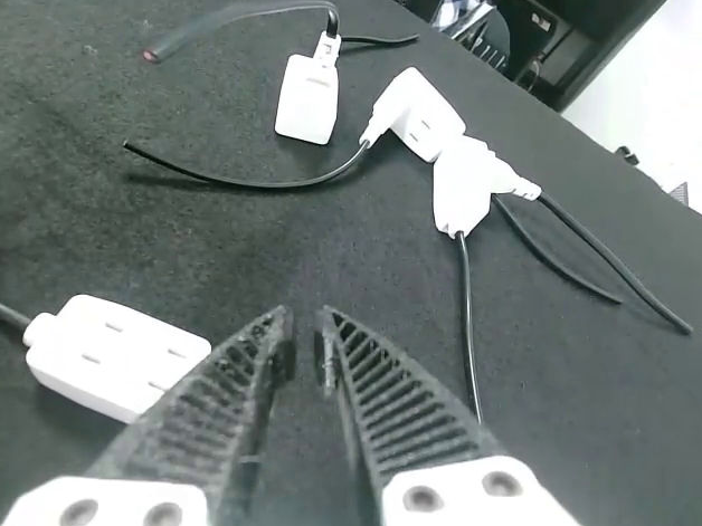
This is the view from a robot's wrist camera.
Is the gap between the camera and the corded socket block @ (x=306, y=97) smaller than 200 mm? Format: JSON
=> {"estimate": false}
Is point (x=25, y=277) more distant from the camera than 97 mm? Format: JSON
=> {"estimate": true}
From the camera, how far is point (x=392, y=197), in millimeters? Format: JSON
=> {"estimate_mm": 273}
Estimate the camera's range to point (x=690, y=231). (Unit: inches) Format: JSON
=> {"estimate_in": 14.5}
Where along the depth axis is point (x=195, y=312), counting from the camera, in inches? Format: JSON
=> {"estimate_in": 7.7}
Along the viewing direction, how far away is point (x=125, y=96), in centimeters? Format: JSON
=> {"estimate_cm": 24.3}
